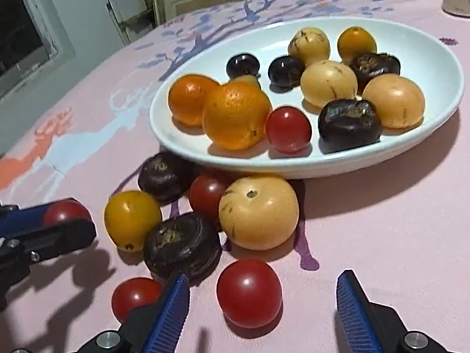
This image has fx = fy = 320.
Q: Imagine showing someone this image flipped left-to-right; which object would they see farther right, the tan fruit at pixel (257, 208) or the yellow fruit at pixel (132, 213)? Answer in JSON.
A: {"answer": "the yellow fruit"}
Q: If you're looking at the yellow fruit at pixel (132, 213) in the image and want to look at the tan fruit at pixel (257, 208) next, which way do you shift your gaze, right or left? Answer in JSON.
A: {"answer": "right"}
